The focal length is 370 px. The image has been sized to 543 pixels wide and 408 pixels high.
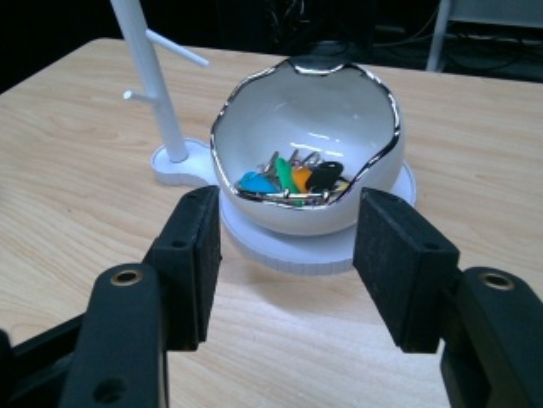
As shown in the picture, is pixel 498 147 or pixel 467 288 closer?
pixel 467 288

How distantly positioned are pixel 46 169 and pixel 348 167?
343 millimetres

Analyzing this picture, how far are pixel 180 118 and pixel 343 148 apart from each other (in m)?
0.24

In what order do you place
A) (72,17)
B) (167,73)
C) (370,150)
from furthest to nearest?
(72,17)
(167,73)
(370,150)

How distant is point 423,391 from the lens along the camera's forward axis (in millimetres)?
215

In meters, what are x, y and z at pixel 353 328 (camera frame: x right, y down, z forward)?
(0.054, 0.082, 0.244)

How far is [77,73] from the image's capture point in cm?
58.2

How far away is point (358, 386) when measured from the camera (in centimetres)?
22.0

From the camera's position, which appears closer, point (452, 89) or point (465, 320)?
point (465, 320)

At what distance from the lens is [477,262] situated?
0.27 metres

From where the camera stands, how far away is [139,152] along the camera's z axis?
1.355 ft

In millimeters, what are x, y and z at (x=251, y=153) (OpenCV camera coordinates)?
(-17, -42, 309)

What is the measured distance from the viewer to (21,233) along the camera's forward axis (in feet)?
1.14

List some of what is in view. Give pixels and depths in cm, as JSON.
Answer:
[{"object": "bowl", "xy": [307, 128], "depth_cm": 31.3}, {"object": "post", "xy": [150, 84], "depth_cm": 31.1}]

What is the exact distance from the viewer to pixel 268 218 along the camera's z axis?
0.24 meters

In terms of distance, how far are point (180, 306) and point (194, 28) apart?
163.7 centimetres

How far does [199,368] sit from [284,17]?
180.1 centimetres

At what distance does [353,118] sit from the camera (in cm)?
28.8
